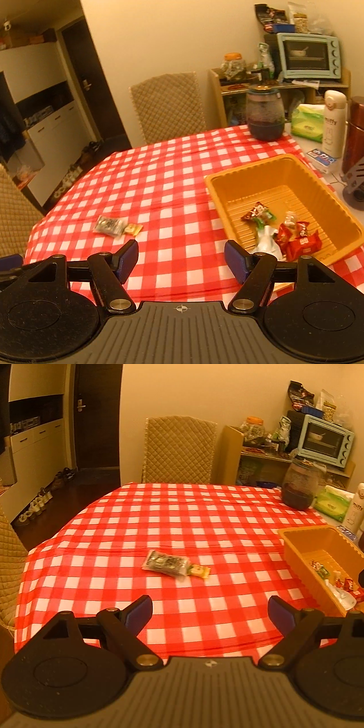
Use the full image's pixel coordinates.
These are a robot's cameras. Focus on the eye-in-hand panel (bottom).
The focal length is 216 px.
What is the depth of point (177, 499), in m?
0.653
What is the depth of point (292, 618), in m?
0.099
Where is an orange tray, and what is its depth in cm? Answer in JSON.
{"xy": [303, 534], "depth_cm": 49.0}
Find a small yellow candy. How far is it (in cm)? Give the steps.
Location: (199, 570)
Edge pixels: (189, 569), (209, 574)
Apparent span = √((209 − 189)² + (574 − 569)²) = 21 px
True span ≈ 4.2 cm
Depth = focal length × true span ÷ apparent span = 216 × 4.2 ÷ 21 = 43.2 cm
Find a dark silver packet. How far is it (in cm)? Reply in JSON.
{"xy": [166, 563], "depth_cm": 40.3}
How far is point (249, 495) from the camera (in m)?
0.748
